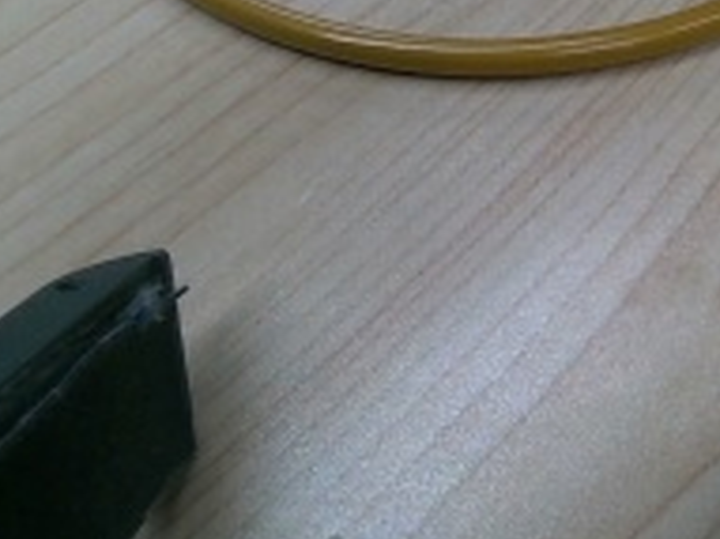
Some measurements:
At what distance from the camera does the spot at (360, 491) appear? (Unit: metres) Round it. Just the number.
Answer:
0.10
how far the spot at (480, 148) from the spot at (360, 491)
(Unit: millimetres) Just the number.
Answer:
48
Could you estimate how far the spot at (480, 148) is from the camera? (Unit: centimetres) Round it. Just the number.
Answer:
11
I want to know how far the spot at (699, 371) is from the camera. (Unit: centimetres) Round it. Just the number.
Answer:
9
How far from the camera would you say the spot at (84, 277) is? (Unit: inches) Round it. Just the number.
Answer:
3
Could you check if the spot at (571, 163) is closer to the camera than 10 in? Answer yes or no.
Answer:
yes
